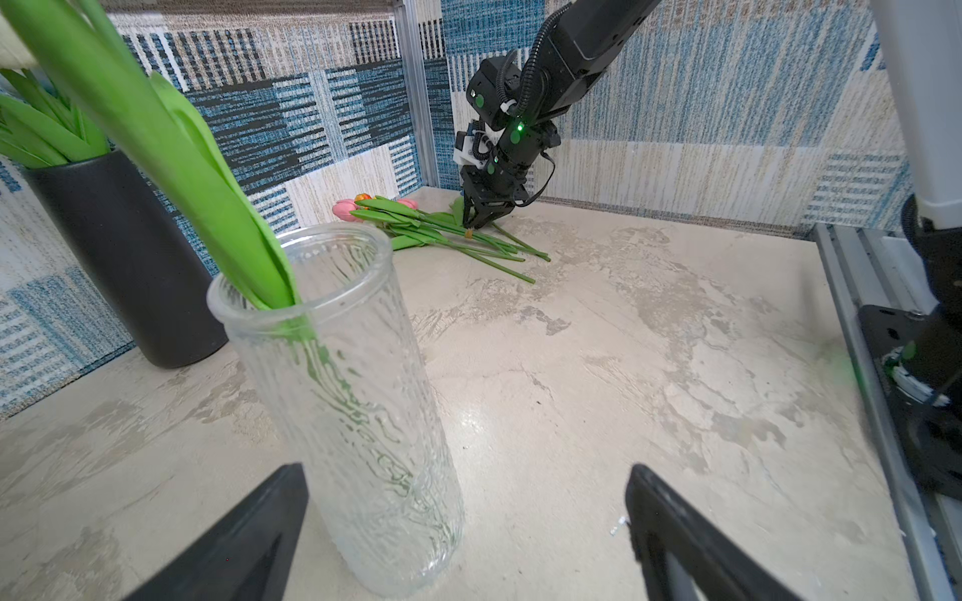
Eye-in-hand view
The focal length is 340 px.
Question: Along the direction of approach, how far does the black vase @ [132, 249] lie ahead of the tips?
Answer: About 0.253 meters.

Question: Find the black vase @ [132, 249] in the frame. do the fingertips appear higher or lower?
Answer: Lower.

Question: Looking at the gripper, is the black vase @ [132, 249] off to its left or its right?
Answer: Left.

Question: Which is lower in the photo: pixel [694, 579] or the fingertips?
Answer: Pixel [694, 579].

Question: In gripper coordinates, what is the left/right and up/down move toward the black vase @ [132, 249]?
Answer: 0.318 meters to the left, 0.026 meters down.

